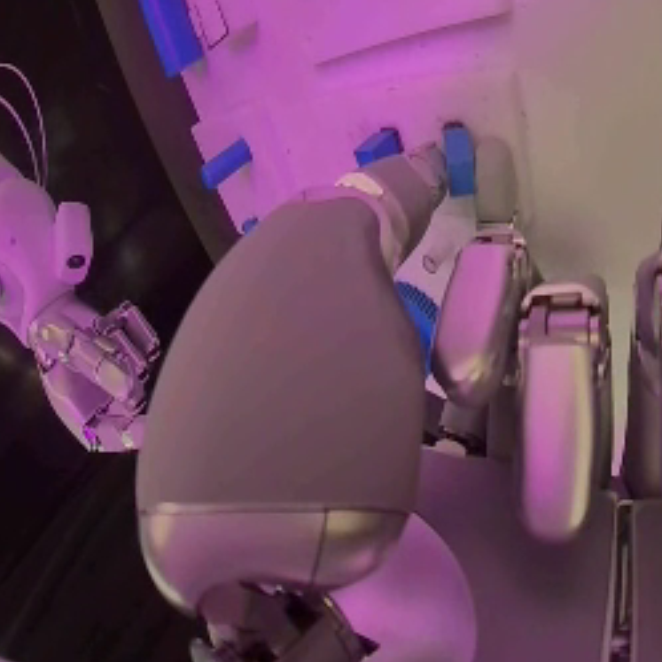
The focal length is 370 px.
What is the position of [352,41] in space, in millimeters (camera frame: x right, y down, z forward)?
(5, -101, 139)

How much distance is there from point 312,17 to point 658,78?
0.492 ft

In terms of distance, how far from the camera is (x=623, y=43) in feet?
0.225

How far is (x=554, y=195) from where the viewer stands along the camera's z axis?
12.0cm

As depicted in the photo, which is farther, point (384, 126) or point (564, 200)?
point (384, 126)

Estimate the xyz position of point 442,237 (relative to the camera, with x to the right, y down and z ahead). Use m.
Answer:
(0.056, -0.038, 0.176)

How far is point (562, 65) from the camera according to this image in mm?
88

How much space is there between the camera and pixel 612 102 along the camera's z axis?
82 mm

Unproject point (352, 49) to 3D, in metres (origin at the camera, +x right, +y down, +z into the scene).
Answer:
(0.005, -0.100, 0.142)

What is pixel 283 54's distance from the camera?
183 millimetres

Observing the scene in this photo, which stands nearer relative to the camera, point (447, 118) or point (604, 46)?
point (604, 46)

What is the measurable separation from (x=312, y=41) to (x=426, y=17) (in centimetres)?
7.0

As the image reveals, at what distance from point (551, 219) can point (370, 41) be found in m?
0.099

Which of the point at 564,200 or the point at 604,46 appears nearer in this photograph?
the point at 604,46

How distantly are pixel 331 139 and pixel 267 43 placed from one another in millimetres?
62

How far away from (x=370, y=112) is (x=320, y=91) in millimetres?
36

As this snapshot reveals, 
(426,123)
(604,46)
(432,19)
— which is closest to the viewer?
(604,46)

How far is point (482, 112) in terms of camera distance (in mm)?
118

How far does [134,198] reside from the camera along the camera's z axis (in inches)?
35.45

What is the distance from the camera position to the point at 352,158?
0.638 feet

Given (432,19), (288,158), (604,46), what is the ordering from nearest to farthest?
1. (604,46)
2. (432,19)
3. (288,158)

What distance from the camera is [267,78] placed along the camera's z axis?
0.685 feet
